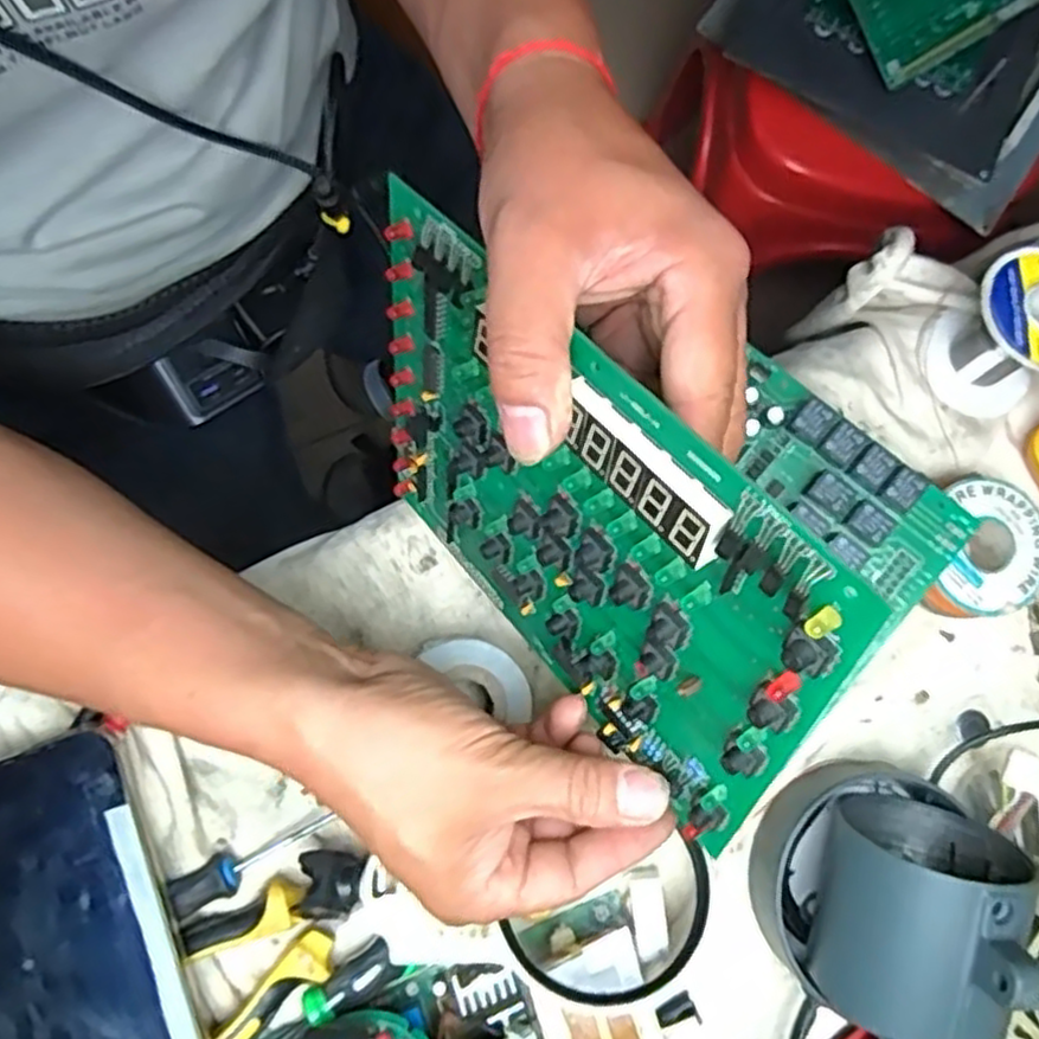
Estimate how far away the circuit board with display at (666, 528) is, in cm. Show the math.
Endpoints: (387, 188), (886, 632)
Actual size ≈ 23.4 cm
Apparent size = √((886 - 387)² + (632 - 188)²) = 668 px
Focal length ≈ 810 px
Distance from the camera = focal length · actual size / apparent size = 810 · 23.4 / 668 = 28.4 cm
